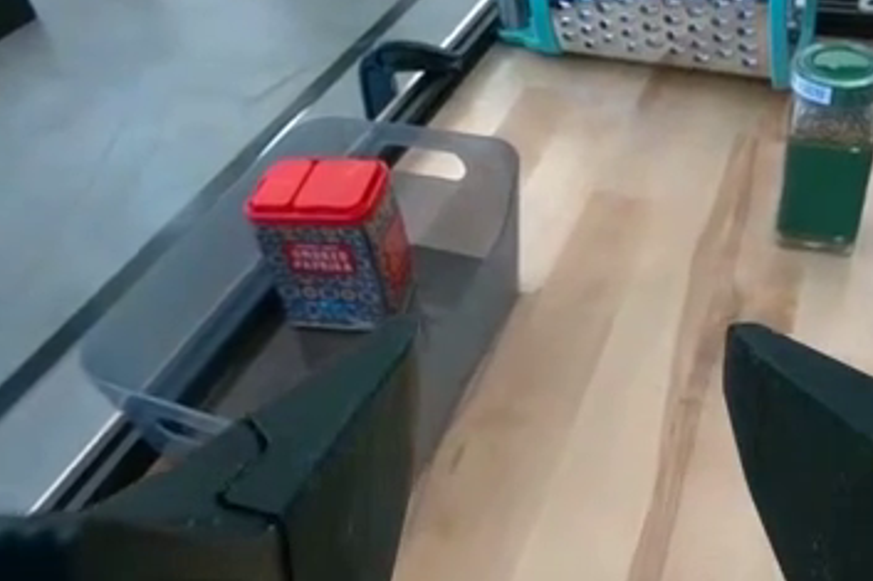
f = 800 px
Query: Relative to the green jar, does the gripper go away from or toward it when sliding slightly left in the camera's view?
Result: Away from
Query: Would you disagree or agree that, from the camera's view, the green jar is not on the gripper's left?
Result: Agree
